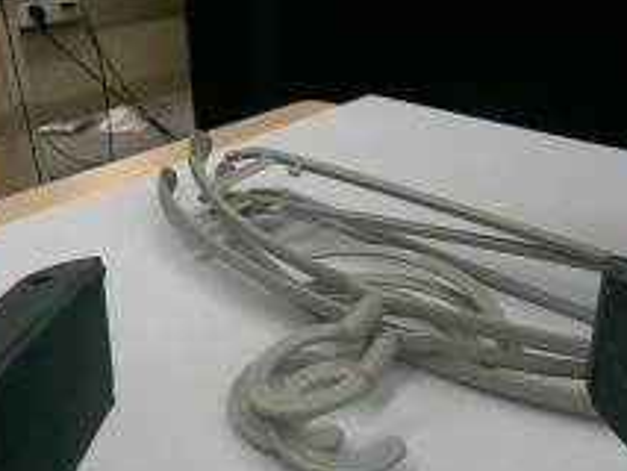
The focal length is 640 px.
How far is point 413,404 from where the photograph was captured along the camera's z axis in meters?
0.296

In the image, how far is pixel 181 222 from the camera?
0.437 metres

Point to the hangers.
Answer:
(369, 322)

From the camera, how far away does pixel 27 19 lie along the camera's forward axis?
149.9 centimetres

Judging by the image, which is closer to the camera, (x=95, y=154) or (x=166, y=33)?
(x=166, y=33)

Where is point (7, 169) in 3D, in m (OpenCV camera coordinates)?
(-0.863, -0.187, 1.781)

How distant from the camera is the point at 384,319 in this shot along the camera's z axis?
344mm

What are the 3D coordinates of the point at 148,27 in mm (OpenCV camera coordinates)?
(-449, -564, 1735)

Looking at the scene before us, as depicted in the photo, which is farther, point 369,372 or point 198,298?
point 198,298

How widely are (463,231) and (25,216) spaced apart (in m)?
0.349

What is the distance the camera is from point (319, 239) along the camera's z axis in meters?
0.438

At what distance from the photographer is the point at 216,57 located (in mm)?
1522

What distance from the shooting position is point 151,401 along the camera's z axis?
30.1 cm

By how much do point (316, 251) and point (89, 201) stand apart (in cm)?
20.2

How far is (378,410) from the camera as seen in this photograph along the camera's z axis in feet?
0.965

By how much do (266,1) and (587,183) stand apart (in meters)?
1.056

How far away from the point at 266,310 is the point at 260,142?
10.79 inches

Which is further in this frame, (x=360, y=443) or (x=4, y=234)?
(x=4, y=234)
